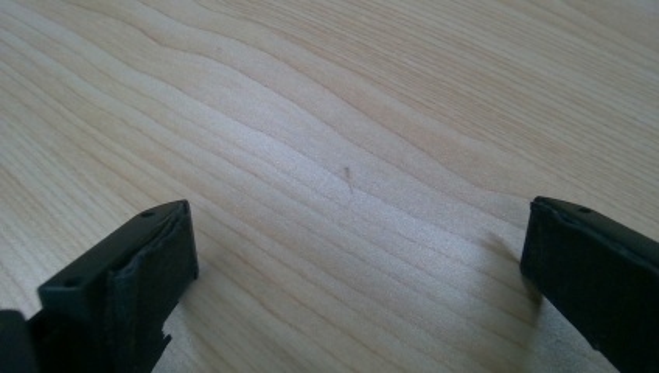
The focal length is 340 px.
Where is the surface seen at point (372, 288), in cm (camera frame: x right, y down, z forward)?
(1.3, 2.9, 9.7)

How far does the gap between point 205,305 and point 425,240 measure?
0.07 metres

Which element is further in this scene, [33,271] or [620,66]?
[620,66]

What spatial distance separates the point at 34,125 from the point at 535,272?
0.17 metres

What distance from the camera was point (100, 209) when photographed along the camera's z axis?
106 millimetres

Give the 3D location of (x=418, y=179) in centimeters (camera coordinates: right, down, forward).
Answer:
(3.0, -0.3, 11.1)

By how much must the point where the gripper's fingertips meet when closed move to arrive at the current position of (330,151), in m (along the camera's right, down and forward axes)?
(-0.008, -0.021, 0.003)

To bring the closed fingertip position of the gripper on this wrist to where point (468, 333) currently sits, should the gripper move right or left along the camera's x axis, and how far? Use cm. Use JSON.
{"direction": "right", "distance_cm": 3.0}

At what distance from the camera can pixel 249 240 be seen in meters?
0.10

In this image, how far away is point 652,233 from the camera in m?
0.10

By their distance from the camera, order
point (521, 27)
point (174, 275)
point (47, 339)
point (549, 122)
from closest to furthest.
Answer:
point (47, 339) → point (174, 275) → point (549, 122) → point (521, 27)

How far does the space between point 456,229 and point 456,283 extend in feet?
0.06

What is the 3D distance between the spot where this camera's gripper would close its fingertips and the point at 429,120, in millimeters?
43

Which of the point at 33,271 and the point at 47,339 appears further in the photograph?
the point at 33,271

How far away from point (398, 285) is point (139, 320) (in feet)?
0.21

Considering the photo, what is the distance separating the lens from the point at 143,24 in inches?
5.58

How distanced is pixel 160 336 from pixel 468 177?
0.321 ft

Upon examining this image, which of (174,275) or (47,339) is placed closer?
(47,339)

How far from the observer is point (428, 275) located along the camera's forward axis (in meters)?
0.10

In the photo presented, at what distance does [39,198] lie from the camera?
0.351 ft

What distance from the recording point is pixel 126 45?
13.6cm

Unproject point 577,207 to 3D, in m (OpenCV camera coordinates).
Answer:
(0.058, 0.005, 0.078)

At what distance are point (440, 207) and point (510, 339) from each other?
0.04 m

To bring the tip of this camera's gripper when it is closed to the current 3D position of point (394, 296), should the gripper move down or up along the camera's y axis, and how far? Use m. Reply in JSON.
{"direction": "down", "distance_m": 0.023}

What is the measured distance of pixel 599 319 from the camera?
68 millimetres

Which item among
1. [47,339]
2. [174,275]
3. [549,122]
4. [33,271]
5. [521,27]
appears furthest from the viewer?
[521,27]

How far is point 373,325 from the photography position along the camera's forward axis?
0.09 metres
